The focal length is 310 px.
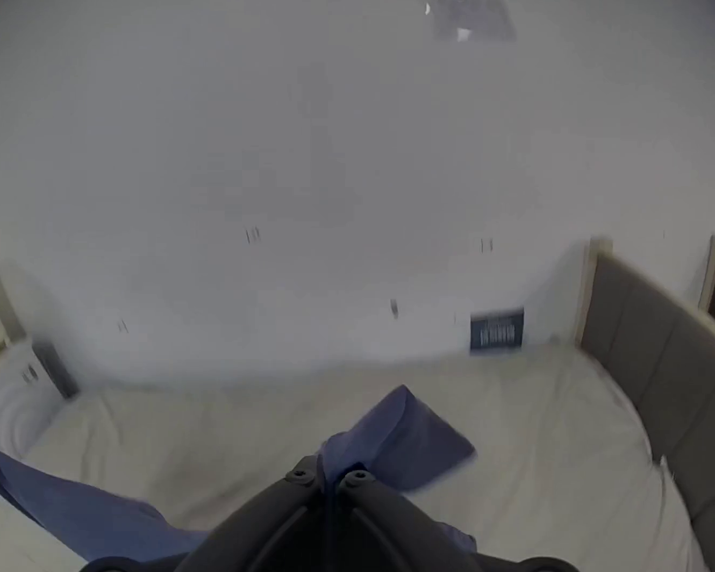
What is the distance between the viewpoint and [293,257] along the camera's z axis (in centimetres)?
75.8

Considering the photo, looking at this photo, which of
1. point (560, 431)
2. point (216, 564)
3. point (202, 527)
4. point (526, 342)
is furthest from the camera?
point (526, 342)

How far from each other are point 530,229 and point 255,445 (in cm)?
86.2

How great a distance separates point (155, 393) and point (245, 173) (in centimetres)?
77.7

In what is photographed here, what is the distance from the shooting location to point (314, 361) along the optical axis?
2.890 feet

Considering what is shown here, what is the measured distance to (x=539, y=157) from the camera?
63.8 centimetres

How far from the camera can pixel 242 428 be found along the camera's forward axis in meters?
0.663

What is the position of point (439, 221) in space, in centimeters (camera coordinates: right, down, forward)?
(19.8, -15.7, 71.6)

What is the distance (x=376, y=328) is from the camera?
2.725 ft

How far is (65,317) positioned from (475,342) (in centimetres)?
157.0

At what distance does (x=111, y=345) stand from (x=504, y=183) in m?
1.427

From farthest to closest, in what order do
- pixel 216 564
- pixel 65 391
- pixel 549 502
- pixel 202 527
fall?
pixel 65 391 > pixel 202 527 > pixel 549 502 > pixel 216 564

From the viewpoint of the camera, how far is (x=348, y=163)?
0.669 meters

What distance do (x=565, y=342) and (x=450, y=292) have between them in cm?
38.7

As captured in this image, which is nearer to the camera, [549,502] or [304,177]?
[549,502]

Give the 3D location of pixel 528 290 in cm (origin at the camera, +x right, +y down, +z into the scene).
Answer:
(47.7, -0.1, 77.2)

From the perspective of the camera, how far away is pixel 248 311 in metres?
0.825

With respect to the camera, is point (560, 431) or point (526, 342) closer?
point (560, 431)

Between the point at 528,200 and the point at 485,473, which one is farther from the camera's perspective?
the point at 528,200

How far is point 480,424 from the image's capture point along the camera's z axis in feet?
1.885

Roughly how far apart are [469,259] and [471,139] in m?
0.296

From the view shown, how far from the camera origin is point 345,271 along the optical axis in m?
0.771

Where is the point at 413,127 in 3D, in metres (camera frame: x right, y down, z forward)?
(0.130, -0.358, 0.633)
